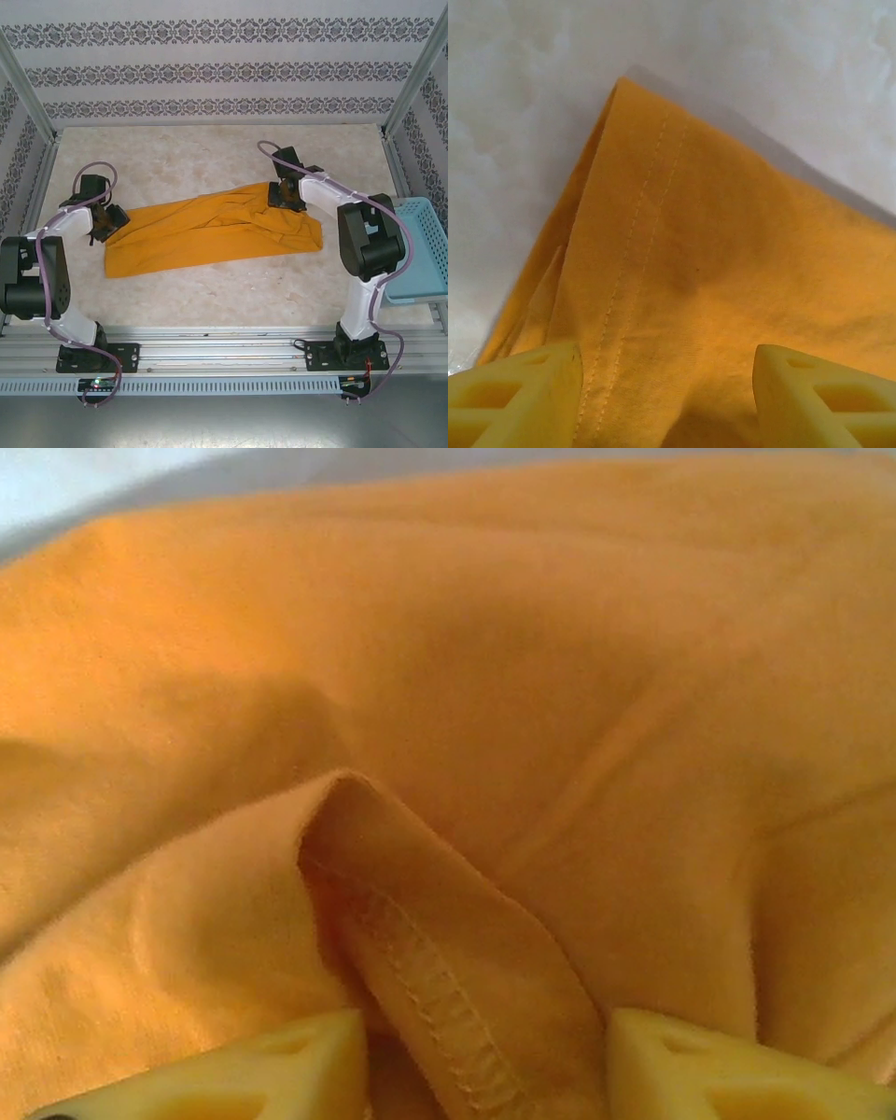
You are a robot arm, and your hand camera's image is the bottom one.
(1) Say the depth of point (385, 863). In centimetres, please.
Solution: 9.9 centimetres
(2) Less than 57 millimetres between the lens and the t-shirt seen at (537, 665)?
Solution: nope
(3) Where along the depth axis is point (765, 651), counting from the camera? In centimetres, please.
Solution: 8.8 centimetres
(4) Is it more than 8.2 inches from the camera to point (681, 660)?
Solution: nope
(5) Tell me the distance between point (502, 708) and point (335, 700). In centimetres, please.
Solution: 2.8 centimetres
